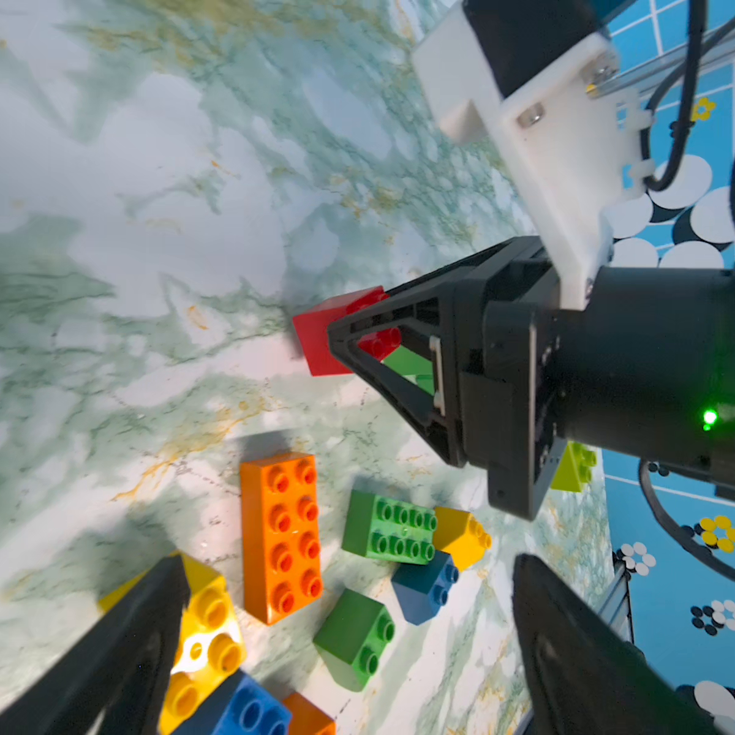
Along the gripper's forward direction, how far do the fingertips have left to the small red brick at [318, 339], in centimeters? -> 12.6 cm from the fingertips.
